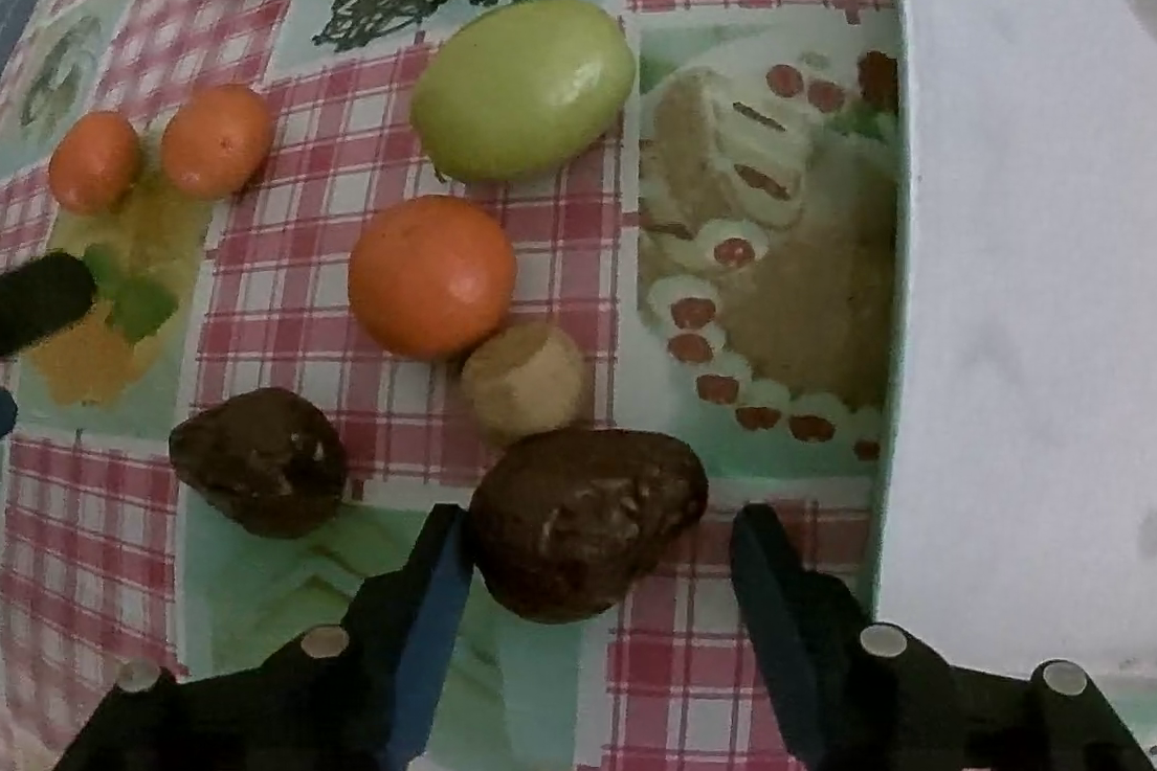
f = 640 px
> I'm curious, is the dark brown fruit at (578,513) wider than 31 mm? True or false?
true
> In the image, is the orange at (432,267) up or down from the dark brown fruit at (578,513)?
up
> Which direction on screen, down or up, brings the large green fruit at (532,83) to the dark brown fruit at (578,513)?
down
